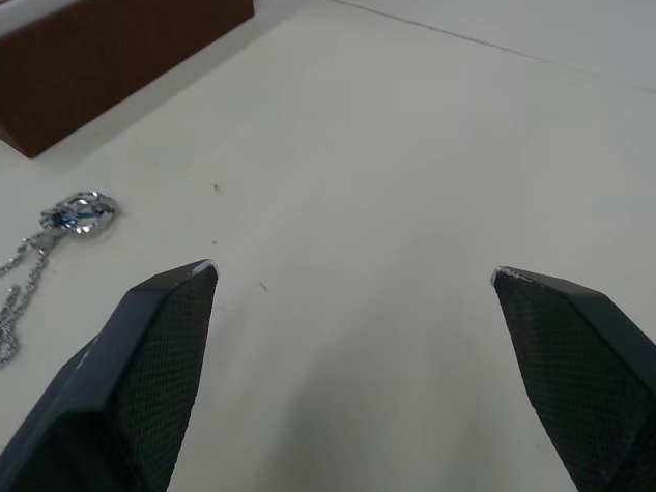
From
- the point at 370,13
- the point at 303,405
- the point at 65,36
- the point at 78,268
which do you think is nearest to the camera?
the point at 303,405

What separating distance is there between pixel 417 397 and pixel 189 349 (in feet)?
0.232

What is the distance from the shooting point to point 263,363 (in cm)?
13.0

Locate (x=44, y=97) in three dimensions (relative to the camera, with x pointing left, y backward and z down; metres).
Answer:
(0.134, -0.186, -0.070)

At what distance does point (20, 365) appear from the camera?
0.135 metres

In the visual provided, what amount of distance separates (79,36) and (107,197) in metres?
0.083

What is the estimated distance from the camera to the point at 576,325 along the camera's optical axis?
0.070 metres

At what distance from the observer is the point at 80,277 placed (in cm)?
15.6

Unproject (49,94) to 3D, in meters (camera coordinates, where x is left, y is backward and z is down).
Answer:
(0.132, -0.187, -0.072)

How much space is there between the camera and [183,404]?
7.7 centimetres

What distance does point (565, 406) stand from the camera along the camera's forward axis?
0.074 meters

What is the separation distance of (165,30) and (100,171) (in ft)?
0.303

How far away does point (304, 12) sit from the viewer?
0.280 meters

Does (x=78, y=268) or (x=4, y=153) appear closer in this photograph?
(x=78, y=268)

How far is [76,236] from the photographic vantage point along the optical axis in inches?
6.60

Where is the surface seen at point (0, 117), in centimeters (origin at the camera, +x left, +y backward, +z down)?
(14.5, -17.5, -5.7)

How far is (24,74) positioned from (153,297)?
17.1 centimetres

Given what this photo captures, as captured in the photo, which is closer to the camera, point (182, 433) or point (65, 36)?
point (182, 433)

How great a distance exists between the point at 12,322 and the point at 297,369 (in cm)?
10.7

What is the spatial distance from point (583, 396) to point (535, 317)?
1.9cm

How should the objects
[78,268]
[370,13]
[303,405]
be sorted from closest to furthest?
1. [303,405]
2. [78,268]
3. [370,13]

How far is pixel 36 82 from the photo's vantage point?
0.595 feet

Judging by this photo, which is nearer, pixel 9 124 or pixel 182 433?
pixel 182 433
